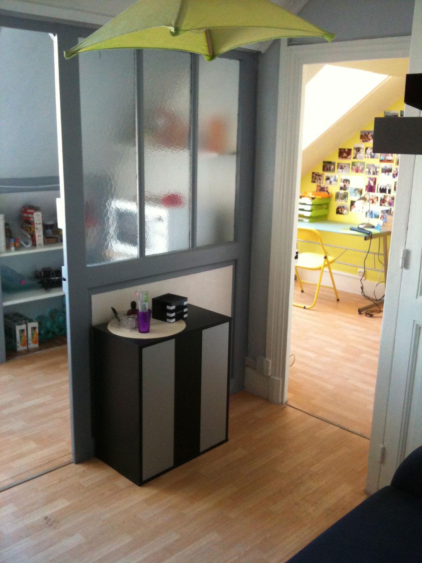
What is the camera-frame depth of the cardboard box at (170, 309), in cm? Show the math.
Opposite edges: (151, 307), (187, 307)
Physical size parallel to the image plane: about 18.0 cm
Apparent size = 187 - 151 = 36 px
Focal length: about 570 px
Distance = focal length * physical size / apparent size = 570 * 18.0 / 36 = 285.0 cm
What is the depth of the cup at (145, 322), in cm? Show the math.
Opposite edges: (148, 309), (146, 332)
Physical size parallel to the image plane: about 10.9 cm
Apparent size = sqrt((148 - 146)^2 + (332 - 309)^2) = 23 px
Distance = focal length * physical size / apparent size = 570 * 10.9 / 23 = 270.1 cm
